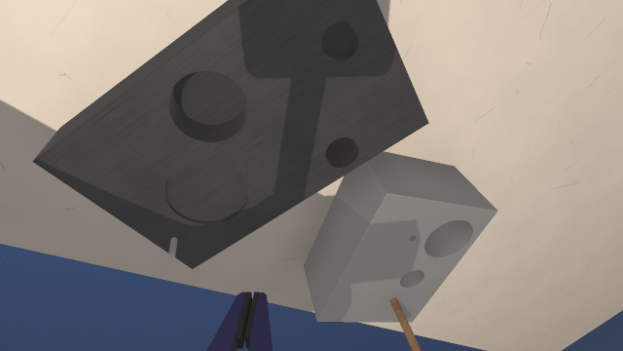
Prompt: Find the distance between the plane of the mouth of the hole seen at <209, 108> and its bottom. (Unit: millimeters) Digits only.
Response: 22

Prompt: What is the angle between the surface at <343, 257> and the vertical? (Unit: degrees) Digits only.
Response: 0

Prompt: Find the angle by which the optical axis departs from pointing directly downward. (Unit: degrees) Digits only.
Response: 37

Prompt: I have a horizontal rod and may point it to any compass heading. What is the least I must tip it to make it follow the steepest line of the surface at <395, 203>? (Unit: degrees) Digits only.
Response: 0

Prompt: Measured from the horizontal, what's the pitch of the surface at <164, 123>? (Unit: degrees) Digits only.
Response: 0

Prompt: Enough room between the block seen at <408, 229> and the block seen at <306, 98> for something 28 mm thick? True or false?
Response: false

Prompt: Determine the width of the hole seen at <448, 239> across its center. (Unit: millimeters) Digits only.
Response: 40

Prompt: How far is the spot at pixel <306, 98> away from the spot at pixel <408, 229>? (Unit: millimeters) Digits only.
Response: 121

